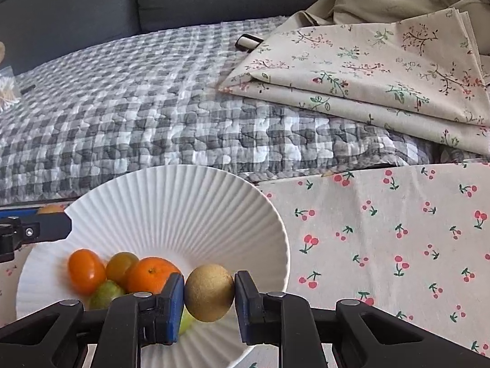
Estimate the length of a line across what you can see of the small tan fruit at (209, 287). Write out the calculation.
Physical size ≈ 2.3 cm
Edges: (209, 264), (209, 321)
Size in pixels = 321 − 264 = 57 px
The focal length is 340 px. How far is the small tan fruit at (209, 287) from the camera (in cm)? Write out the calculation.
Distance = focal length × physical size / size in pixels = 340 × 2.3 / 57 = 13.7 cm
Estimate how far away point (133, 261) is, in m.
0.261
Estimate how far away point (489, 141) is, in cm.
24.5
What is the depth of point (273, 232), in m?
0.239
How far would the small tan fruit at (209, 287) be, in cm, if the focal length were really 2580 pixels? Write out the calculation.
Distance = focal length × physical size / size in pixels = 2580 × 2.3 / 57 = 104.1 cm
